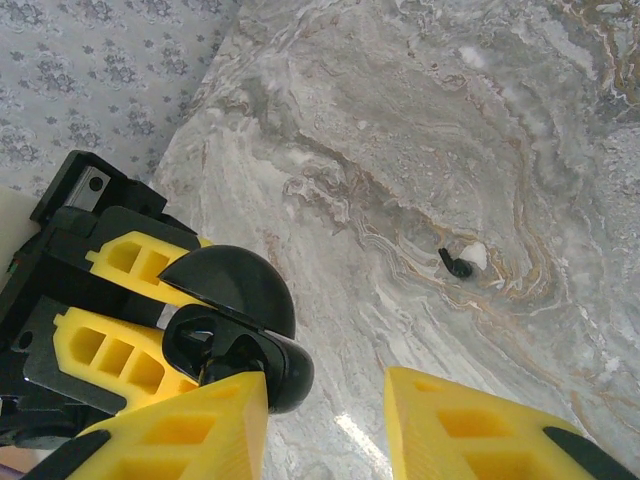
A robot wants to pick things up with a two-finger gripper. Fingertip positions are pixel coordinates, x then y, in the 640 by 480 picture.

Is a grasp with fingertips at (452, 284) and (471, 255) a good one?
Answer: Yes

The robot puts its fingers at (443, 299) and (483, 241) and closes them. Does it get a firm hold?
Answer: Yes

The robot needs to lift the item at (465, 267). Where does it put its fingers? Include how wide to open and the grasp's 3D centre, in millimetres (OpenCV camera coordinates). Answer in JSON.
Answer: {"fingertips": [[435, 300], [480, 233]], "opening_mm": 60, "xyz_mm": [102, 20, 293]}

